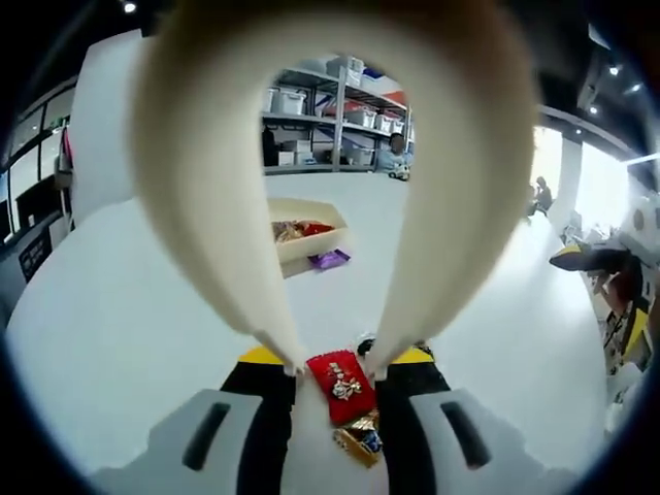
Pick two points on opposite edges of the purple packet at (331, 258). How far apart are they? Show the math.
Physical size ≈ 4.3 cm
Opposite edges: (311, 265), (347, 254)
Apparent size = √((347 − 311)² + (265 − 254)²) = 38 px
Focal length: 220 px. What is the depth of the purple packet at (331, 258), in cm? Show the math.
Distance from the camera = focal length × physical size / apparent size = 220 × 4.3 / 38 = 24.9 cm
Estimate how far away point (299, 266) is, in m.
0.23
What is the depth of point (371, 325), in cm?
16.0
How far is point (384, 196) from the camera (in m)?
0.63
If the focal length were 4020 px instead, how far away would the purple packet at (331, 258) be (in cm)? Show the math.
Distance from the camera = focal length × physical size / apparent size = 4020 × 4.3 / 38 = 454.9 cm
